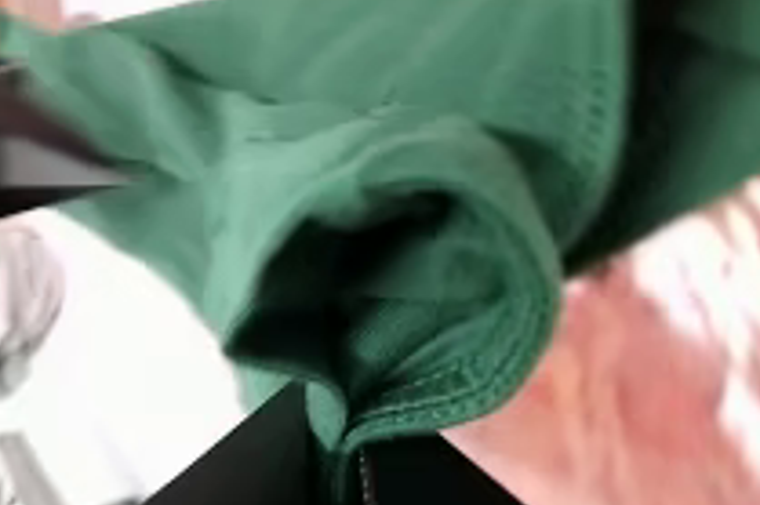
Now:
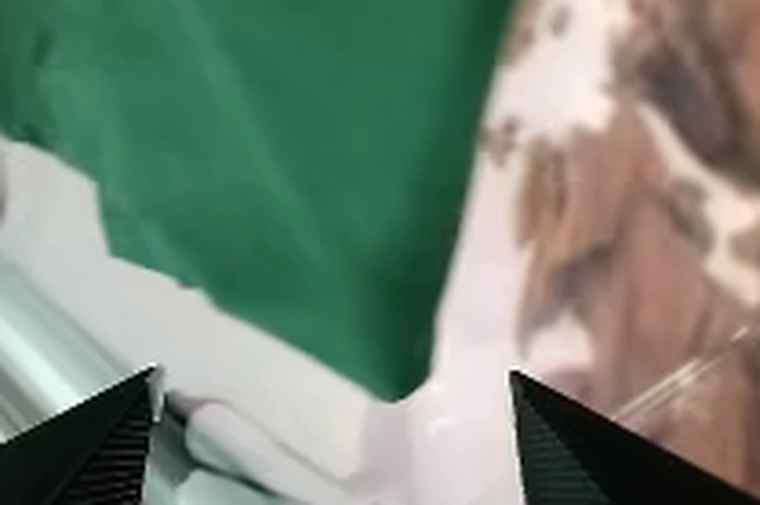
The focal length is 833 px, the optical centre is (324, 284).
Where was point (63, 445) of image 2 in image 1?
on the gripper
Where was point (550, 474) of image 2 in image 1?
on the gripper
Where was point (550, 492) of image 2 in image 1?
on the gripper
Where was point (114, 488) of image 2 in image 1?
on the gripper
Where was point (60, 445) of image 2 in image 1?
on the gripper
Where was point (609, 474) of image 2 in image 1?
on the gripper
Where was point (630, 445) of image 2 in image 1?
on the gripper
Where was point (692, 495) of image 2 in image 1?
on the gripper
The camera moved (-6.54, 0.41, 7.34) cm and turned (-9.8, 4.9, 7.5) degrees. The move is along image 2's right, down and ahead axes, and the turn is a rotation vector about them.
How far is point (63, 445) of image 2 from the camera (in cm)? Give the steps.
Match in image 1: it moves with the camera, so can't triangulate
Depth ≈ 15.4 cm
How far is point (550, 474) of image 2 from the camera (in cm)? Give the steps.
Match in image 1: it moves with the camera, so can't triangulate
Depth ≈ 17.1 cm
